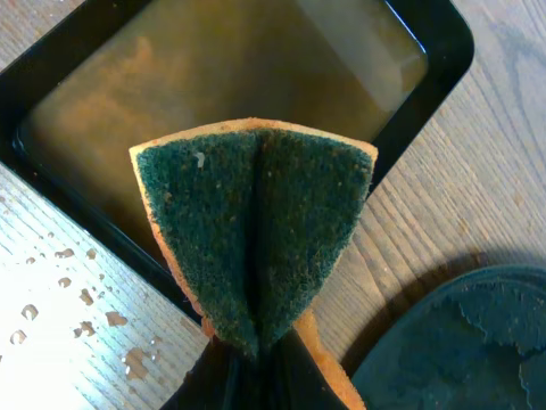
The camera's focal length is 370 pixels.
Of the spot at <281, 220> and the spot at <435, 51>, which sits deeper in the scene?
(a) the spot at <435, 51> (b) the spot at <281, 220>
a
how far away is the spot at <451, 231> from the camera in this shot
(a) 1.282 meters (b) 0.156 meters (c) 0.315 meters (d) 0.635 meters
c
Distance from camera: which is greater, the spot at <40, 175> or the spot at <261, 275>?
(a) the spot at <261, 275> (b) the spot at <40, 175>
b
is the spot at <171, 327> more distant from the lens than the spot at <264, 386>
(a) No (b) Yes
b
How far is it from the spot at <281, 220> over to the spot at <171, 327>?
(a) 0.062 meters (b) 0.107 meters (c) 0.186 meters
c
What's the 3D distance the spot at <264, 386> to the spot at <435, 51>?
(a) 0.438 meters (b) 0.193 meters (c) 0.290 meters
c
